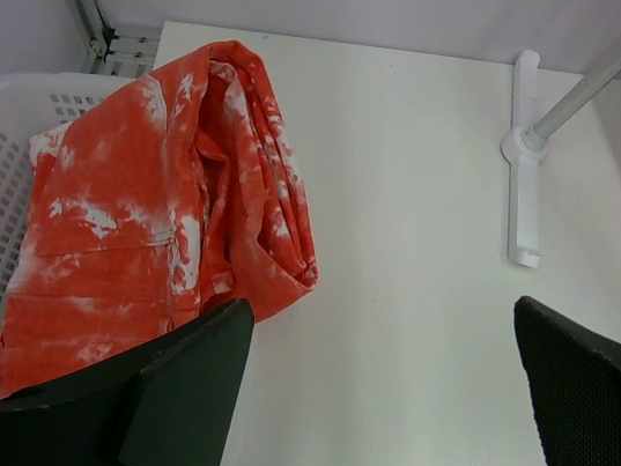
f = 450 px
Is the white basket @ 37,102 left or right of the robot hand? left
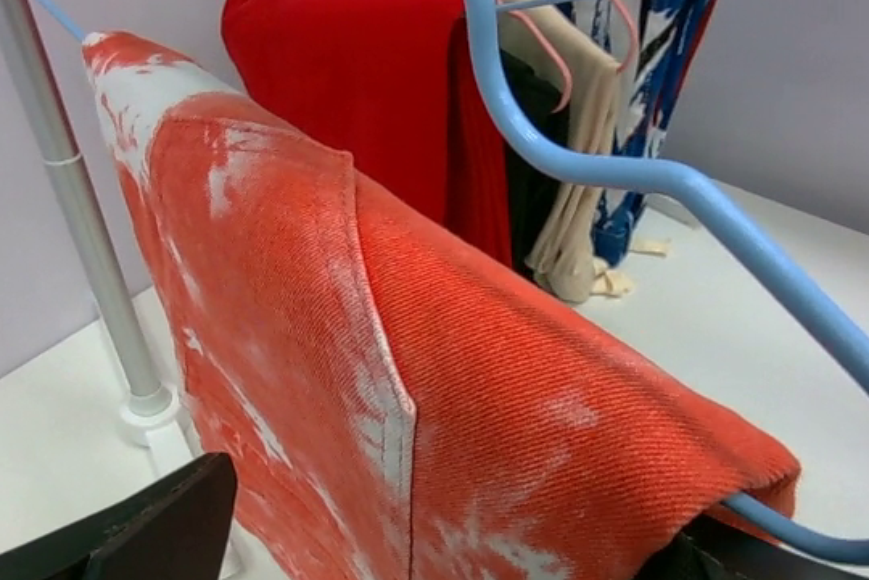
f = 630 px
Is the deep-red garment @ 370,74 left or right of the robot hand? left
